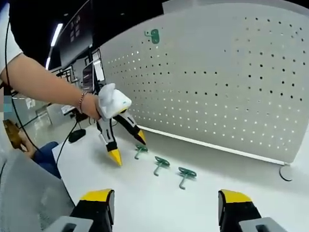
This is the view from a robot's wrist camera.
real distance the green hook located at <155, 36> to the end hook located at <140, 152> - 337 mm.
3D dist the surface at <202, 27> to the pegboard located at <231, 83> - 144 mm.
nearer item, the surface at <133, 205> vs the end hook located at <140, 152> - The surface at <133, 205>.
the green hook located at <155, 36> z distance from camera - 315 mm.
